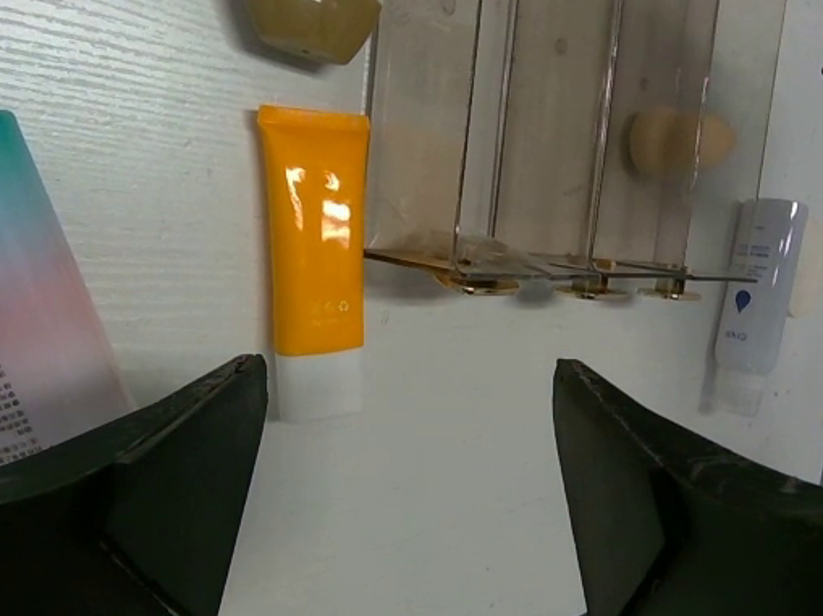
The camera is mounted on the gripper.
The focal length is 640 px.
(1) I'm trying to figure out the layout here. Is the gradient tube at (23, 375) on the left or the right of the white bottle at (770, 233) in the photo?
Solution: left
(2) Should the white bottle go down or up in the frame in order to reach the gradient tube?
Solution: down
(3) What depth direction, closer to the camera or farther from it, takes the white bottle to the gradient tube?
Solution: closer
